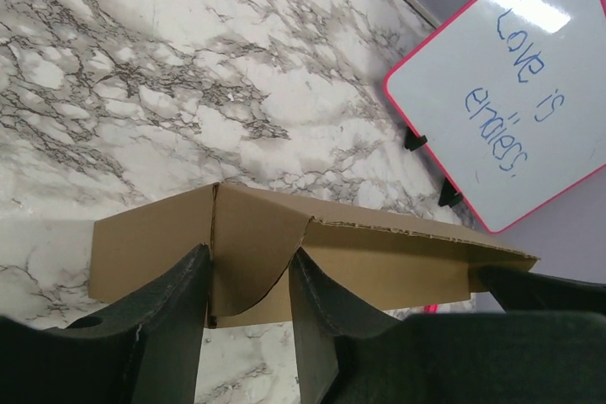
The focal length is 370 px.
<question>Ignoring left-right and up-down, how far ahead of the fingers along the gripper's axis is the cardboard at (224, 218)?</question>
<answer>roughly 1.5 cm</answer>
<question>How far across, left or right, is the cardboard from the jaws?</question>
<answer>left: 1.0 cm</answer>
